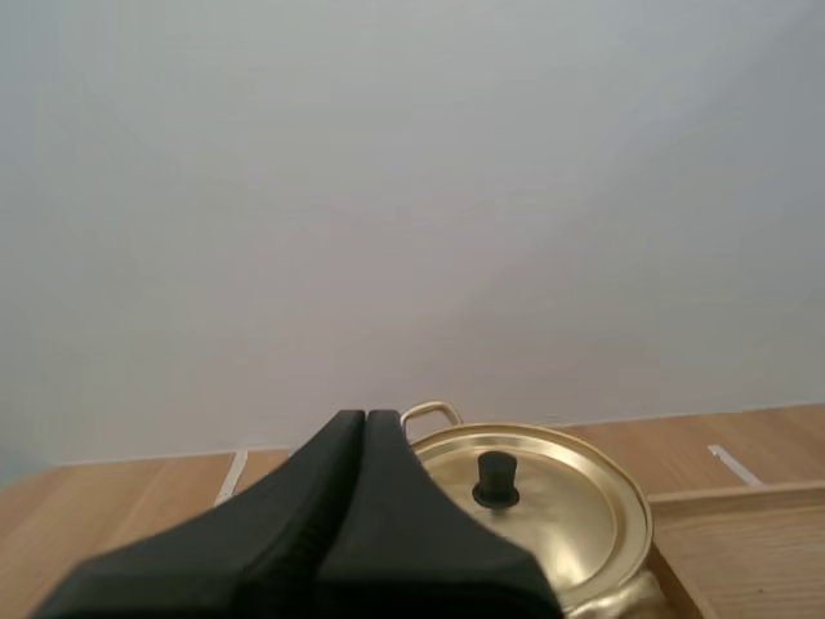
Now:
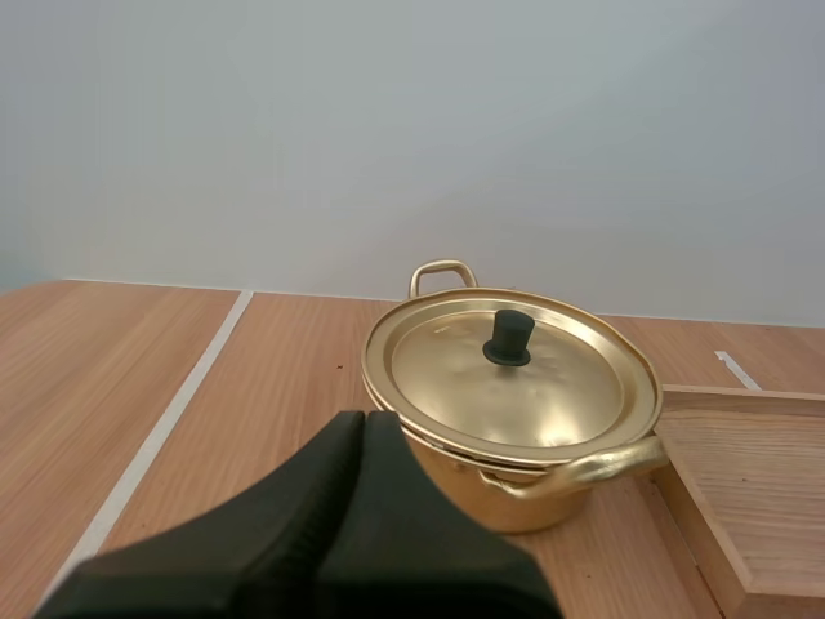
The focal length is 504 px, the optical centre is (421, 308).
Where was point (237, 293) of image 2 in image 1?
[232, 455]
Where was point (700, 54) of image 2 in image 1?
[625, 184]
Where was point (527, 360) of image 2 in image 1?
[517, 499]
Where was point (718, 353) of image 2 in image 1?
[711, 448]
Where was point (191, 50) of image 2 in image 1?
[176, 243]
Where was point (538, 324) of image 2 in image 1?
[524, 455]
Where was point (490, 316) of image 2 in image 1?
[475, 455]
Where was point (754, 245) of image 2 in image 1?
[719, 337]
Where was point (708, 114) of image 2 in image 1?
[645, 231]
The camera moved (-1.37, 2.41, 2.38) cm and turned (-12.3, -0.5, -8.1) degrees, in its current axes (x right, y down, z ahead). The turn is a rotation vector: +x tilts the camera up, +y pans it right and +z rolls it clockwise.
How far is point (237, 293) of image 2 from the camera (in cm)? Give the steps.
Same point in image 1: (232, 455)
Lens distortion: small
With the camera's turn undone = (232, 455) rotated by (12.3, 0.5, 8.1) degrees = (232, 317)
Disparity in y = 317 − 293 = 24 px
Pixels from centre = 317 − 308 = 9 px
Depth = (focal length × move down − pixels from centre × move ahead) / disparity = (504 × 2.41 − 9 × 2.38) / 24 = (1214.64 − 21.42) / 24 = 1193.22 / 24 = 49.7 cm
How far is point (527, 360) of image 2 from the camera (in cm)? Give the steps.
Same point in image 1: (517, 499)
Lens distortion: small
With the camera's turn undone = (517, 499) rotated by (12.3, 0.5, 8.1) degrees = (497, 394)
Disparity in y = 394 − 360 = 34 px
Pixels from centre = 394 − 308 = 86 px
Depth = (focal length × move down − pixels from centre × move ahead) / disparity = (504 × 2.41 − 86 × 2.38) / 34 = (1214.64 − 204.68) / 34 = 1009.96 / 34 = 29.7 cm
